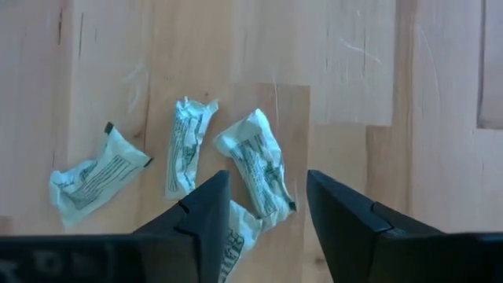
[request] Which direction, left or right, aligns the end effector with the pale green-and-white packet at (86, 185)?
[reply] left
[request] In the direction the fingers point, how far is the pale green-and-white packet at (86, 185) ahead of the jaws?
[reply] 18 millimetres
